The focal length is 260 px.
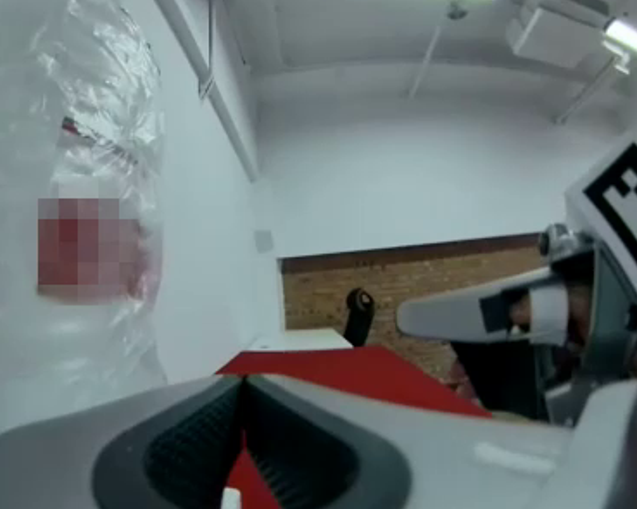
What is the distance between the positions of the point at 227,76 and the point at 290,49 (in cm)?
93.3

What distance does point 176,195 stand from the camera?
70.2cm

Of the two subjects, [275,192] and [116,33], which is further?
[275,192]

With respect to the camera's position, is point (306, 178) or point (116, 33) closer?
point (116, 33)

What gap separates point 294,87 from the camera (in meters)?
2.200

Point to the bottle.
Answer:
[4,202]

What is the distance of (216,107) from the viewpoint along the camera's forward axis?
3.865ft

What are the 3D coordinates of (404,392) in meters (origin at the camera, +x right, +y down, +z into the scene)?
(0.255, 0.377, 0.705)

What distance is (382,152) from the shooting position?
232.3 cm

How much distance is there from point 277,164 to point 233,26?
1178 mm

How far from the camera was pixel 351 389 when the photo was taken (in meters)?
0.760

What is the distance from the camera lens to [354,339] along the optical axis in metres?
1.659

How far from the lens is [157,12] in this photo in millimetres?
562

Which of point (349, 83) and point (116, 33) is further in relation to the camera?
point (349, 83)

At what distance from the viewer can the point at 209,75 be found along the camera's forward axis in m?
0.960

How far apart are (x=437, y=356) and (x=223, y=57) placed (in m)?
2.729

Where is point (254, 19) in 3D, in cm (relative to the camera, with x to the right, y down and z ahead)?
(-33.6, -170.9, 146.5)

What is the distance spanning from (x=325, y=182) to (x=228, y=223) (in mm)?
1186
